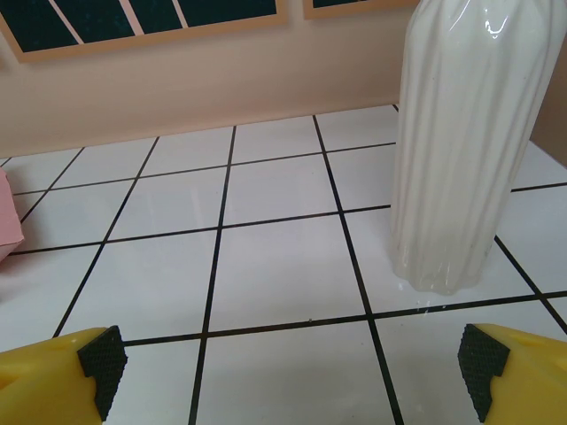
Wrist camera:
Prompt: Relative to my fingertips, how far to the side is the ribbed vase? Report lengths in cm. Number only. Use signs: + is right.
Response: 7.1

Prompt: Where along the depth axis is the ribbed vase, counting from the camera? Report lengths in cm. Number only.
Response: 12.8

